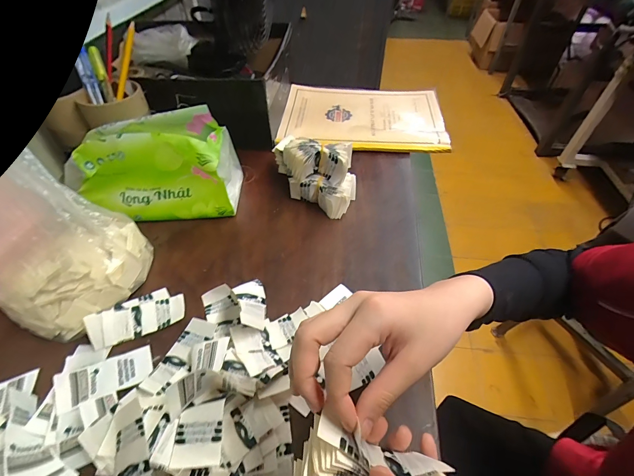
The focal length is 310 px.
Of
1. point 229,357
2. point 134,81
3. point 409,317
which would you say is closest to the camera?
point 409,317

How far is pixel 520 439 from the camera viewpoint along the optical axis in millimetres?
423

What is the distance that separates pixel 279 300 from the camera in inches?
13.54

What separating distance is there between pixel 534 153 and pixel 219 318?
201.8 cm

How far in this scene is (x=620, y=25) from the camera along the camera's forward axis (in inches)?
49.12

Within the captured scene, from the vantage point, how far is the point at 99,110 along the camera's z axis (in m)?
0.43

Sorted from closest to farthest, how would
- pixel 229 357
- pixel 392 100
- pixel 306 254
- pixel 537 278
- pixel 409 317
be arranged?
pixel 409 317
pixel 229 357
pixel 537 278
pixel 306 254
pixel 392 100

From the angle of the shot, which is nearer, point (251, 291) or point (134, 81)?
point (251, 291)

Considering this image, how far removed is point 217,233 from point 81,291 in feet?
0.51

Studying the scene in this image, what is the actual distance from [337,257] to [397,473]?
0.23 m

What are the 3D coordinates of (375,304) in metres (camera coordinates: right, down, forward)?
(0.038, 0.043, 0.203)

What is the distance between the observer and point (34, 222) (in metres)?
0.28

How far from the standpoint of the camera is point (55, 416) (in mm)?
267

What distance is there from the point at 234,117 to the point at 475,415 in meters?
0.57

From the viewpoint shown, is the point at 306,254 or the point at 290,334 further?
the point at 306,254

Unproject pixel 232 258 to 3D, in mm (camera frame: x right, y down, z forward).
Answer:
(-104, 25, 383)

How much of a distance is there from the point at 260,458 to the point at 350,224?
0.898 ft

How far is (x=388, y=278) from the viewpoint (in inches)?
14.26

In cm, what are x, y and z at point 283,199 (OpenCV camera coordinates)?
(-4.9, -5.5, 45.1)

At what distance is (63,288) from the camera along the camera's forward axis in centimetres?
29.8

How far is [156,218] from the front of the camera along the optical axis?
0.42 metres

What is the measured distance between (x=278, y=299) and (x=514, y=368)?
99.0 cm
